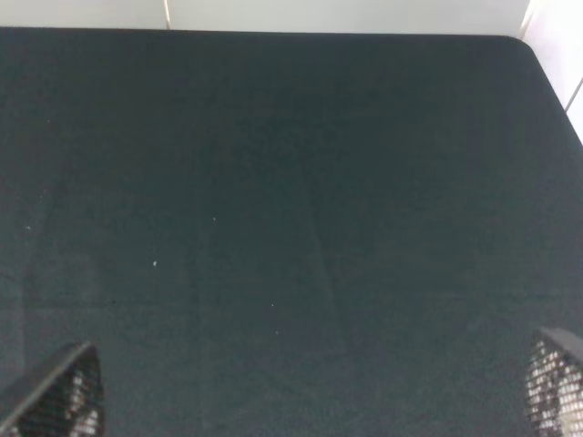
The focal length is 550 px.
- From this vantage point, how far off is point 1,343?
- Maybe 38.6 cm.
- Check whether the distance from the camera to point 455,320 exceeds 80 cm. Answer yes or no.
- no
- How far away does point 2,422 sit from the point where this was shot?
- Close to 9.1 cm.
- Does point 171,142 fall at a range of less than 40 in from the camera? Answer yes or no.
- yes
